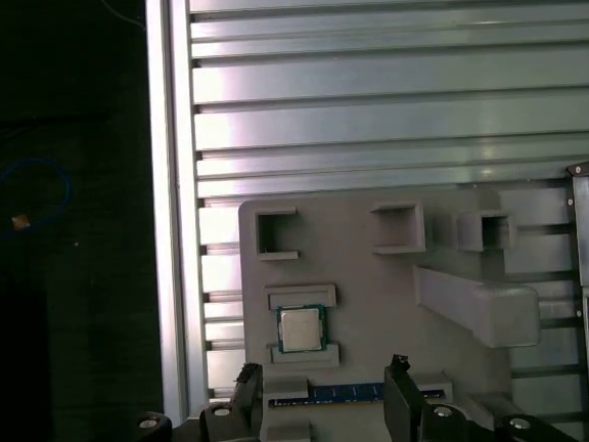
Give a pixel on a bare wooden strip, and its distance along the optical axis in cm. I don't see any bare wooden strip in this image.
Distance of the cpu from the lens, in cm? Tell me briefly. That's 32.1 centimetres.
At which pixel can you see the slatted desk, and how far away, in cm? (383, 71), 34.7 centimetres
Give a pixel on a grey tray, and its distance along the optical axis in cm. (383, 276), 33.5 centimetres
